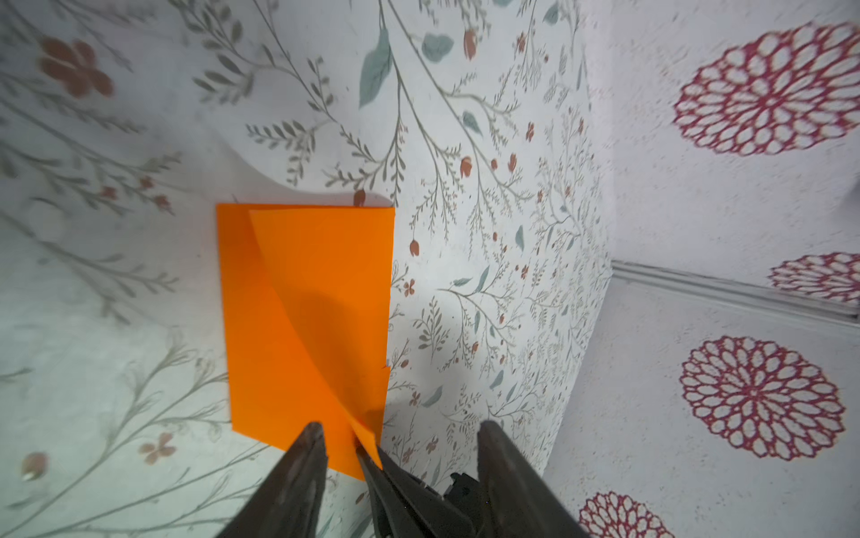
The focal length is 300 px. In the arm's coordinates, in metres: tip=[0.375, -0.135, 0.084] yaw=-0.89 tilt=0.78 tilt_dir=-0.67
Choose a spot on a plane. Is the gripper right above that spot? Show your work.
Plane: at (303, 326)
Going straight down, the gripper lands at: (290, 339)
Gap right in the picture ~ 0.007 m
Gap up in the picture ~ 0.004 m
Picture right, in the arm's axes = (cos(yaw), sin(yaw)) = (cos(-0.89), sin(-0.89)) = (0.629, -0.777)
Picture up, in the arm's axes = (-sin(yaw), cos(yaw)) = (0.777, 0.629)
Move = gap right * picture right + gap up * picture up = 0.007 * (0.629, -0.777) + 0.004 * (0.777, 0.629) = (0.008, -0.003) m
Goal = tip + move = (0.375, -0.135) + (0.008, -0.003) = (0.383, -0.138) m
Distance to move = sqrt(0.008**2 + (-0.003)**2) = 0.009 m
Lined up (within 0.02 m)? 0.009 < 0.02, so yes
